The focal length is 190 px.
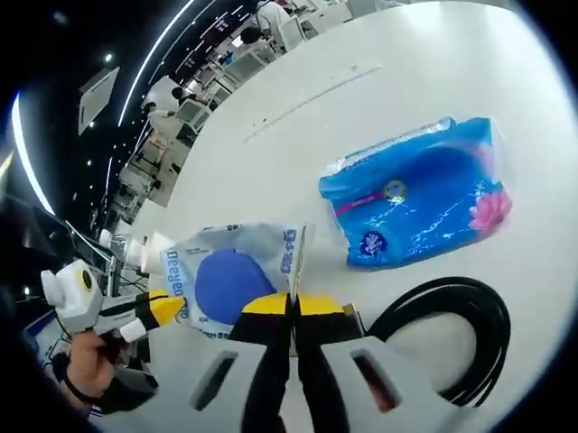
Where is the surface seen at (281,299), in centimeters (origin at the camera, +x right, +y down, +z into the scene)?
(-0.7, 5.1, 10.4)

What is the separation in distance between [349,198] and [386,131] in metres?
0.099

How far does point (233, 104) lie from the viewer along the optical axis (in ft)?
2.150

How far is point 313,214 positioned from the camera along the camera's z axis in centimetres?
17.9

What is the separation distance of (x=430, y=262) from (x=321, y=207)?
10.8 cm

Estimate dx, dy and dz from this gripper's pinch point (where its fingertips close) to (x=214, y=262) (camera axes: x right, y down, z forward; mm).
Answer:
(-92, -4, 52)

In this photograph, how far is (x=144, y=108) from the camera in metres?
2.450

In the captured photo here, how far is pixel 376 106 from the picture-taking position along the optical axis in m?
0.186

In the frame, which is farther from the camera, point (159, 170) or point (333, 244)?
point (159, 170)

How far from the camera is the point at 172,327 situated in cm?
26.6

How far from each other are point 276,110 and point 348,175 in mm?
293

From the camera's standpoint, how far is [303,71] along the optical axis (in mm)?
373

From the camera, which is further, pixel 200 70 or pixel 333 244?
pixel 200 70

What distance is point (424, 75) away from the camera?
0.507ft

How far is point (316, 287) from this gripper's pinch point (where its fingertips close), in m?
0.019

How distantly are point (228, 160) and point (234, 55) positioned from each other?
205.1 cm

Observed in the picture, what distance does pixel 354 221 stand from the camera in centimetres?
13.0

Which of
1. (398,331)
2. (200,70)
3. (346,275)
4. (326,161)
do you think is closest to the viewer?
(398,331)

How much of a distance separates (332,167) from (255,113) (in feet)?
1.076

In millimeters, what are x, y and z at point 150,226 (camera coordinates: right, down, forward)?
(-1425, 141, 1518)

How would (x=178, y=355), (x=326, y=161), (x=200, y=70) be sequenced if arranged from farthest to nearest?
(x=200, y=70), (x=178, y=355), (x=326, y=161)

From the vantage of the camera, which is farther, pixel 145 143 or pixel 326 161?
pixel 145 143

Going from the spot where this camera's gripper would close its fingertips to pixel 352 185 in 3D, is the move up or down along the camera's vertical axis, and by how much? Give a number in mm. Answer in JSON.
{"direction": "up", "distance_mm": 73}

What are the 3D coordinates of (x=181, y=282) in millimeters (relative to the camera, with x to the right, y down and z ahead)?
(-134, 84, 190)

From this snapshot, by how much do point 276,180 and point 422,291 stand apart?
0.198m

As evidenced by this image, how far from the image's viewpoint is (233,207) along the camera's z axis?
0.276m

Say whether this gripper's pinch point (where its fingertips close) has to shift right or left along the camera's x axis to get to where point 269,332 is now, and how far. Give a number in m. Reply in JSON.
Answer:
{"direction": "left", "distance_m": 0.022}
